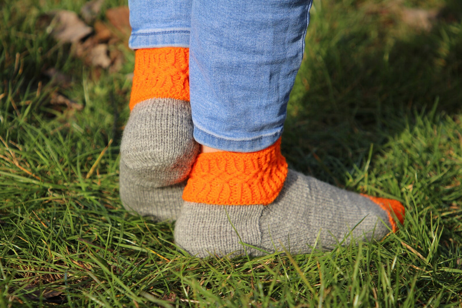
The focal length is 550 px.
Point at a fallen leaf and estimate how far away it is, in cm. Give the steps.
Position in the image: (67, 26)
Edge pixels: (50, 21), (89, 34)
Apparent span = √((89 - 50)² + (34 - 21)²) = 41 px
Physical span ≈ 6.5 cm
Depth = focal length × physical span / apparent span = 550 × 6.5 / 41 = 87.2 cm
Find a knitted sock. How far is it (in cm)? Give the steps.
Position in the image: (280, 212)
Edge pixels: (185, 201), (402, 218)
Apparent span = √((402 - 185)² + (218 - 201)²) = 218 px
Physical span ≈ 21.8 cm
Depth = focal length × physical span / apparent span = 550 × 21.8 / 218 = 55.0 cm
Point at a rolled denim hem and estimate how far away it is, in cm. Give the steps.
Position in the image: (234, 143)
Edge pixels: (194, 138), (275, 142)
Apparent span = √((275 - 194)² + (142 - 138)²) = 81 px
Physical span ≈ 7.5 cm
Depth = focal length × physical span / apparent span = 550 × 7.5 / 81 = 50.9 cm
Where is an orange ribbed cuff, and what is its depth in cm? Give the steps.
Position in the image: (237, 178)
Edge pixels: (184, 188), (286, 169)
Apparent span = √((286 - 184)² + (188 - 169)²) = 104 px
Physical span ≈ 10.0 cm
Depth = focal length × physical span / apparent span = 550 × 10.0 / 104 = 52.9 cm
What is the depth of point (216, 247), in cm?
54.8
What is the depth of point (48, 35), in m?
0.845
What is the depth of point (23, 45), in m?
0.804
